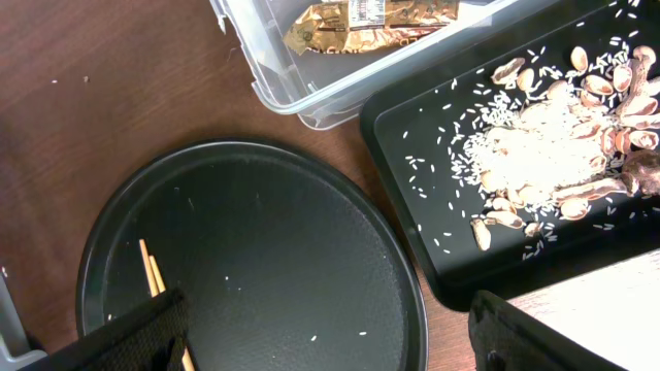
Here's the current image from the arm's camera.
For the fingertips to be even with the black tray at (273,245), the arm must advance twenty centimetres.
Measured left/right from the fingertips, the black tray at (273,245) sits five centimetres left.
